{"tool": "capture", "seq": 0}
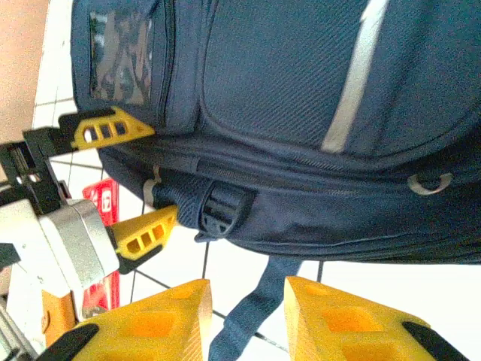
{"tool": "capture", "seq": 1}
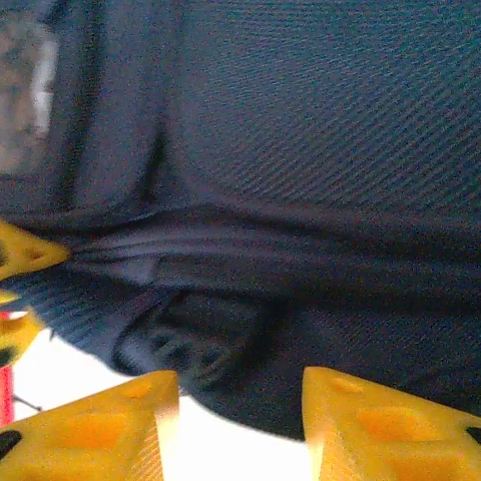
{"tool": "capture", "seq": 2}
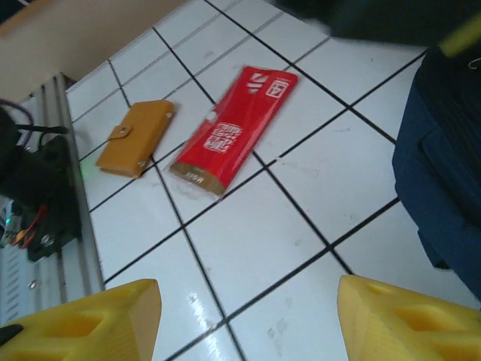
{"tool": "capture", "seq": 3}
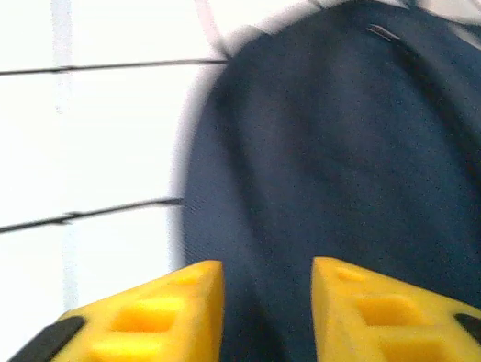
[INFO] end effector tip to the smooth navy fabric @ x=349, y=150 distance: 116 mm.
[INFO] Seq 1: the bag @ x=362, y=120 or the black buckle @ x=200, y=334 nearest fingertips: The black buckle.
